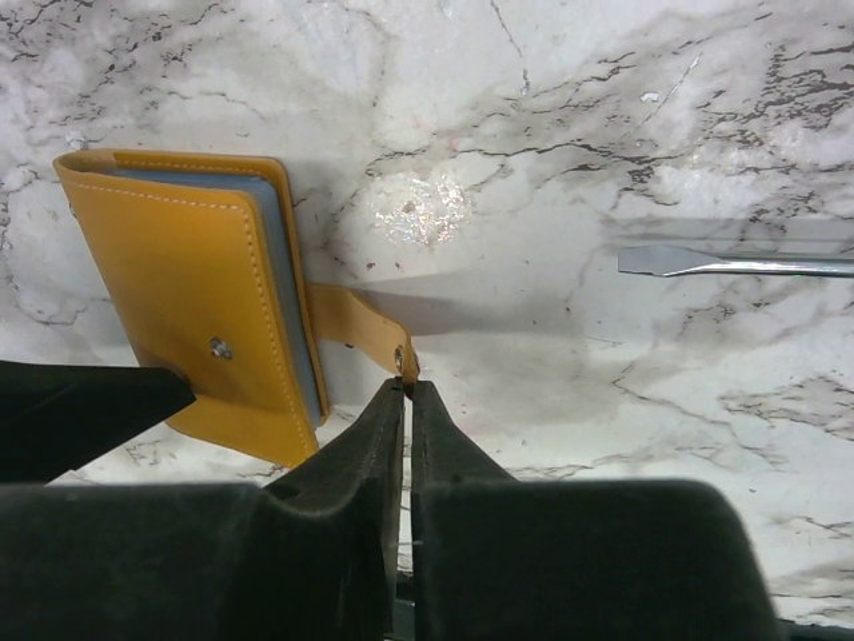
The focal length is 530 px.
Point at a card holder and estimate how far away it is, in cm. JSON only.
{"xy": [191, 233], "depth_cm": 13.9}
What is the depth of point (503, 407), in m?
0.183
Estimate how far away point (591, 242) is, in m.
0.143
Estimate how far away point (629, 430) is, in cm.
17.5
